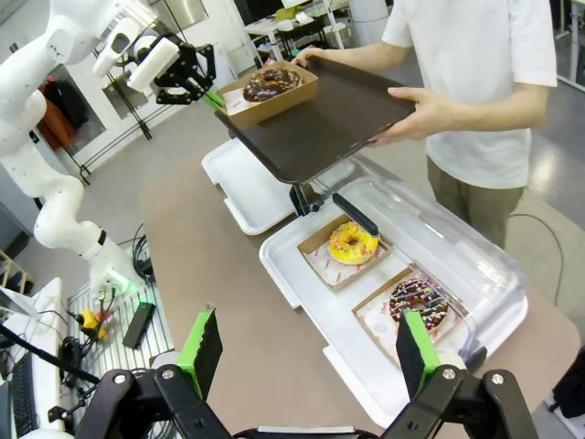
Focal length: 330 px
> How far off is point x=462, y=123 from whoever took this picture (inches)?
17.3 inches
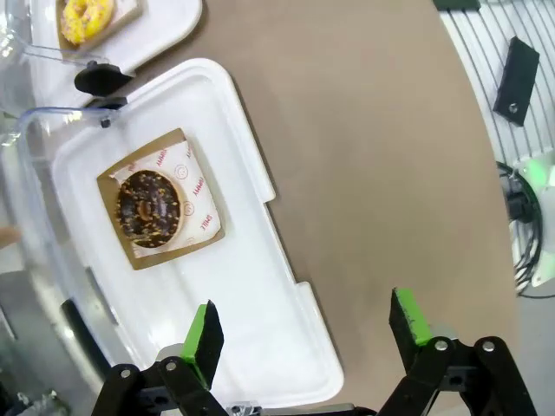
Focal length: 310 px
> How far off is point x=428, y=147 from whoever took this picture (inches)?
12.5 inches
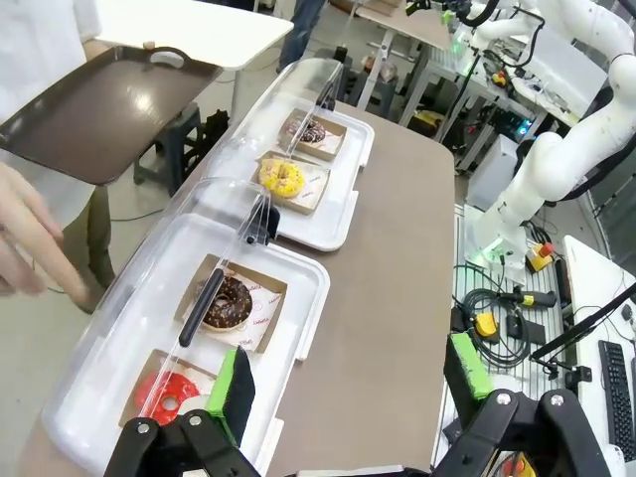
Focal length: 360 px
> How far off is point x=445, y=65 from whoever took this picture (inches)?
102.8 inches
